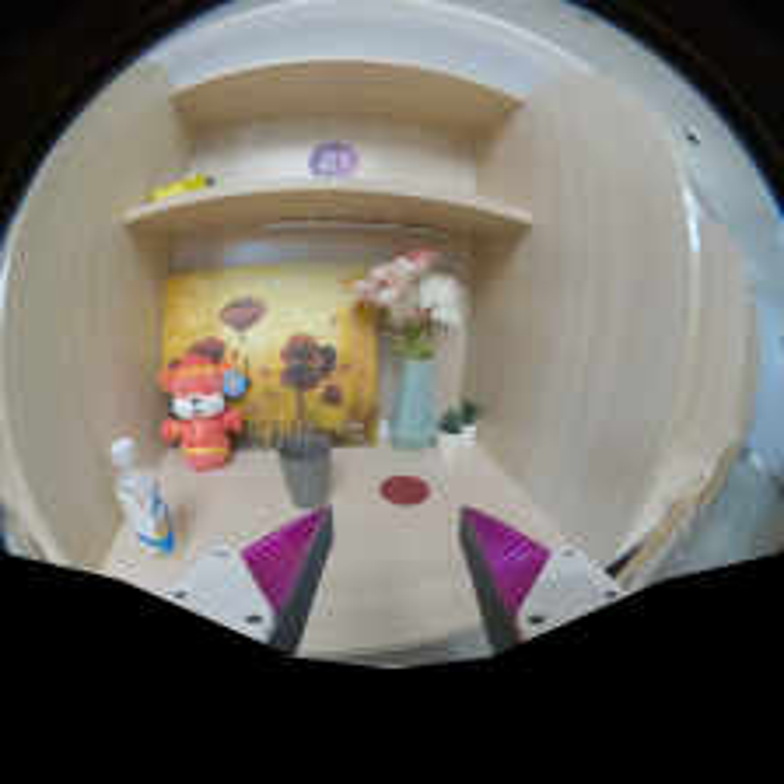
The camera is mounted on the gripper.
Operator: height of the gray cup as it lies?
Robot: 10.8 centimeters
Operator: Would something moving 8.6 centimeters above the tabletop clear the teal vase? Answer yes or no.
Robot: no
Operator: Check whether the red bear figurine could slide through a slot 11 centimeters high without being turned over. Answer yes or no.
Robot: no
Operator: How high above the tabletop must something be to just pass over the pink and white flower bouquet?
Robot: 41.1 centimeters
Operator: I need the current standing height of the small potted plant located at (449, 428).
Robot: 9.0 centimeters
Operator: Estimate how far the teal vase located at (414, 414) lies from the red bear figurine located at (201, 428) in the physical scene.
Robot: 43.4 centimeters
